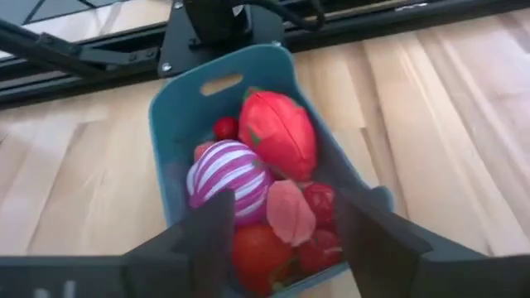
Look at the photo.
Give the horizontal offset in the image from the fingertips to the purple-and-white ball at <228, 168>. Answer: 2.9 cm to the left
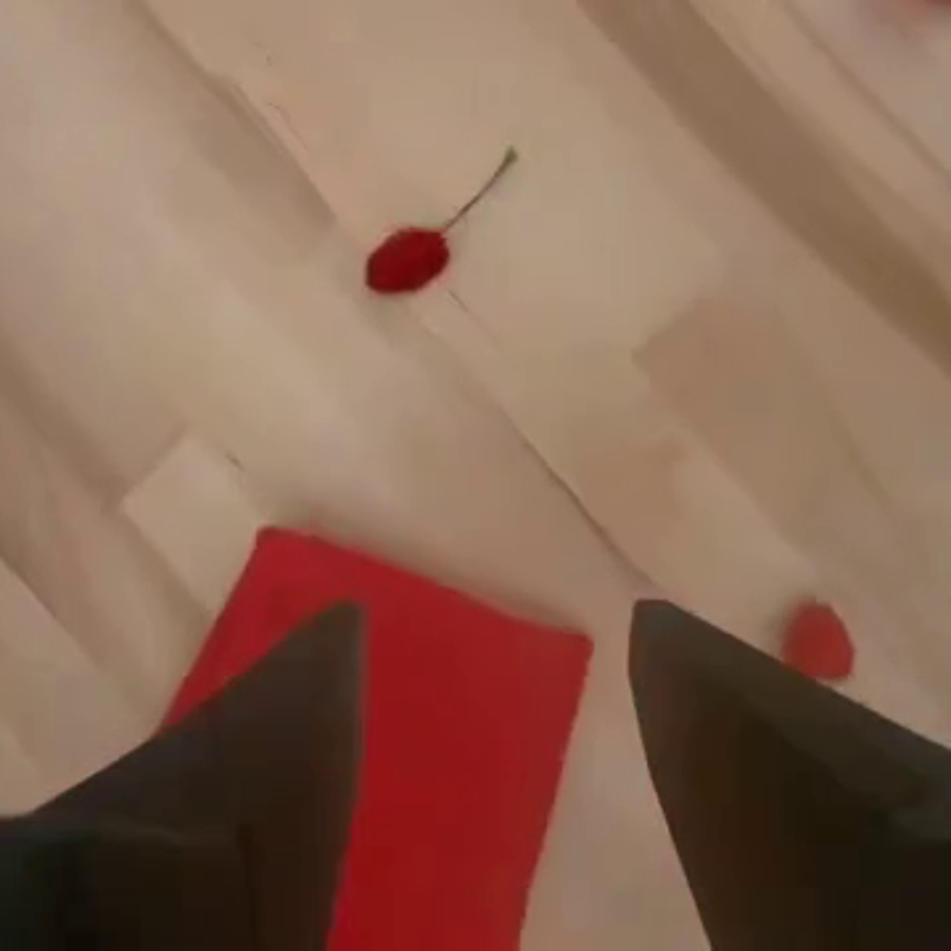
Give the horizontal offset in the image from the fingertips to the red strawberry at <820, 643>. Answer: 12.7 cm to the right
